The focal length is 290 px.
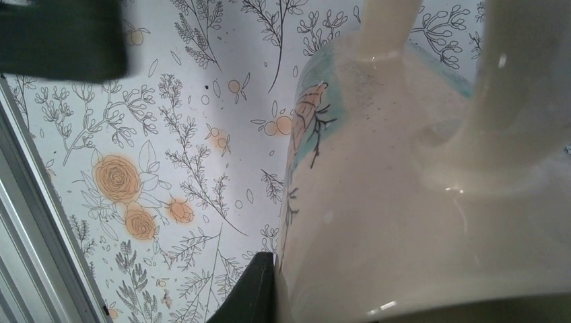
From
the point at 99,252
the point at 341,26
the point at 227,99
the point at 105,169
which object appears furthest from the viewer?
the point at 99,252

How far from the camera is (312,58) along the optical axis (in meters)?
0.178

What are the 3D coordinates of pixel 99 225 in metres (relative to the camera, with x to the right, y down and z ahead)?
(-0.157, 0.051, 0.240)

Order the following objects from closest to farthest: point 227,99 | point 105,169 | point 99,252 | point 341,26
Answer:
point 341,26 → point 227,99 → point 105,169 → point 99,252

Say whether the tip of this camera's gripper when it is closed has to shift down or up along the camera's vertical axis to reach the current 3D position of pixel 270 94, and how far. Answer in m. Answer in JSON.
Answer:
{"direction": "up", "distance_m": 0.080}

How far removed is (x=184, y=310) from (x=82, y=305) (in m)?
0.103

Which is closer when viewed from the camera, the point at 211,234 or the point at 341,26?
the point at 341,26

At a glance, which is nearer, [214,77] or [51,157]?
[214,77]

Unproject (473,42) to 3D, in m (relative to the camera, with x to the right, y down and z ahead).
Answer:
(0.109, -0.071, 0.167)

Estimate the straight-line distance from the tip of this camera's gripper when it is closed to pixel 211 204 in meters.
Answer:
0.138

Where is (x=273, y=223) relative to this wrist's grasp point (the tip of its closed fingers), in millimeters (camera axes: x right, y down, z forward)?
(-12, 10, 122)

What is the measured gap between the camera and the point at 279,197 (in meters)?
0.210

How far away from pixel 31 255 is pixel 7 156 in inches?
3.57

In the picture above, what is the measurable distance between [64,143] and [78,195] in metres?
0.043

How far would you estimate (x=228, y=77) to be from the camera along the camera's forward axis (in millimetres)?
192

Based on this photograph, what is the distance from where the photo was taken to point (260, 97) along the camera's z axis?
0.193 metres

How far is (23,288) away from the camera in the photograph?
0.878 ft

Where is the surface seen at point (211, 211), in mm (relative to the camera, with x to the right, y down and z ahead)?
(-58, 36, 222)

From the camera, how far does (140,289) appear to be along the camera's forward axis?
25.3 centimetres

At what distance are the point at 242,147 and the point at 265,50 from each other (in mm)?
67

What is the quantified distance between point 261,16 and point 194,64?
0.177 ft

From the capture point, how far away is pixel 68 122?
0.715 feet

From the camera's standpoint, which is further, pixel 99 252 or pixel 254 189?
pixel 99 252

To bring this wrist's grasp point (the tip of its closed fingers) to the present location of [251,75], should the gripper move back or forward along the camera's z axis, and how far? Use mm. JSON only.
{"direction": "forward", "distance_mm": 94}

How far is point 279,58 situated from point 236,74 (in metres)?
0.030

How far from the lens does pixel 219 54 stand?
189 millimetres

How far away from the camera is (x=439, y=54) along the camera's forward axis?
0.171 metres
